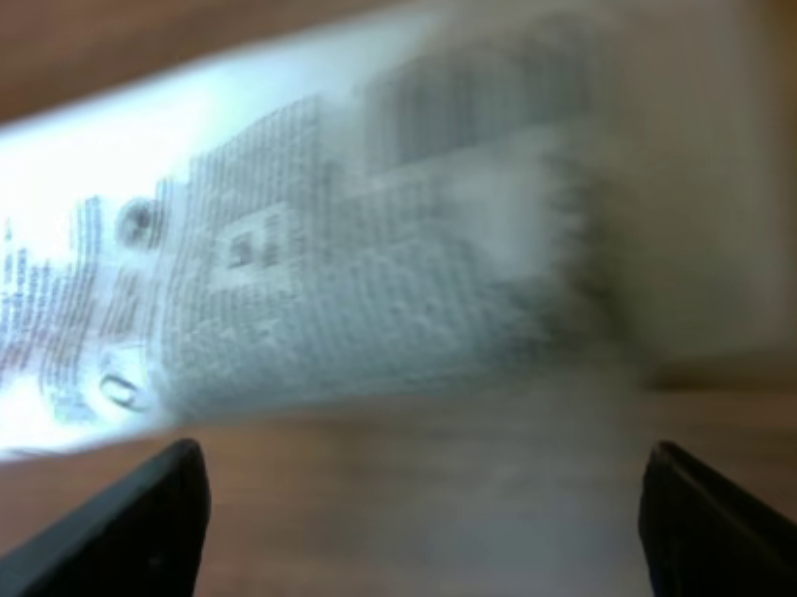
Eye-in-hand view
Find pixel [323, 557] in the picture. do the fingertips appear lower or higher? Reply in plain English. The fingertips are higher in the picture.
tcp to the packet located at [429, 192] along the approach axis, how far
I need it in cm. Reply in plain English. The approach-axis offset between the TCP and the packet located at [429, 192] is 3.3 centimeters.
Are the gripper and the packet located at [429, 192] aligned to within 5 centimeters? yes
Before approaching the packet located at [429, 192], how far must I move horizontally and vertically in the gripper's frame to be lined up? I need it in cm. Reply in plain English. Aligning the claw with the packet located at [429, 192] in gripper coordinates takes 0.1 centimeters to the right and 3.3 centimeters up.
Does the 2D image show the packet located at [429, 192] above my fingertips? Yes.
